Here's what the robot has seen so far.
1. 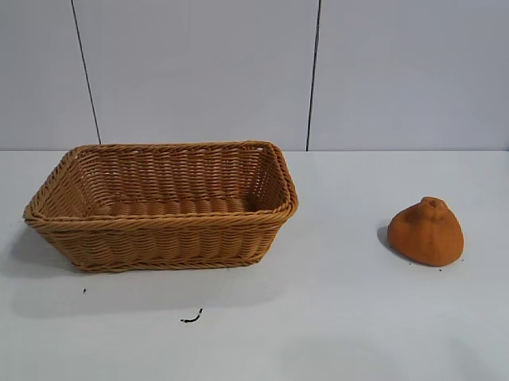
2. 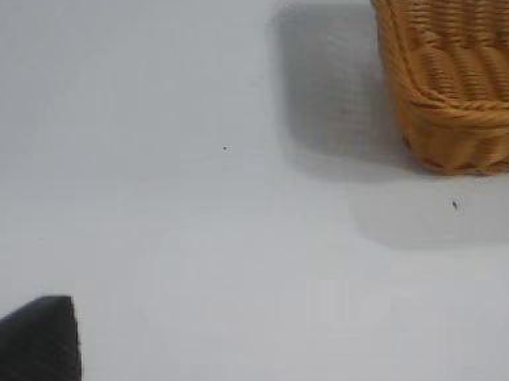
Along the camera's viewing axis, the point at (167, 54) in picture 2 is 55.7 centimeters out.
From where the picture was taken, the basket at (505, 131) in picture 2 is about 40.4 centimeters away.
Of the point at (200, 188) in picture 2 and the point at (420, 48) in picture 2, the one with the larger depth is the point at (420, 48) in picture 2.
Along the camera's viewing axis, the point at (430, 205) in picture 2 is 45.4 centimeters out.
